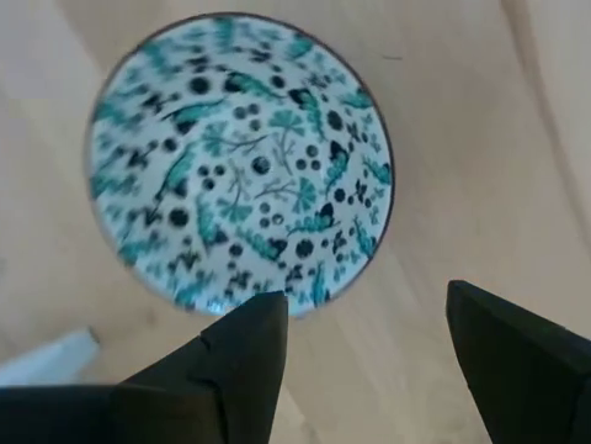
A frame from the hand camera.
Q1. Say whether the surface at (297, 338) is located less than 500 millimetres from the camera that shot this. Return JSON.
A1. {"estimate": true}

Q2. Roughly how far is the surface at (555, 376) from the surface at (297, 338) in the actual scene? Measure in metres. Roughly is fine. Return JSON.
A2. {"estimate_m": 0.21}

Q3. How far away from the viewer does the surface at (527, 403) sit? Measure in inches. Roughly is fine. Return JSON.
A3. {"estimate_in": 3}

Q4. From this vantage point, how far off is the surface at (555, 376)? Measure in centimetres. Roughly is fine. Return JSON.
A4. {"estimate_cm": 6}

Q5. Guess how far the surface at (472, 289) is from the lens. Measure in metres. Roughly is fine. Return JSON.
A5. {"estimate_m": 0.10}

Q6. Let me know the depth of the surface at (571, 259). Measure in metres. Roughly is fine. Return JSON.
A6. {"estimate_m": 0.22}

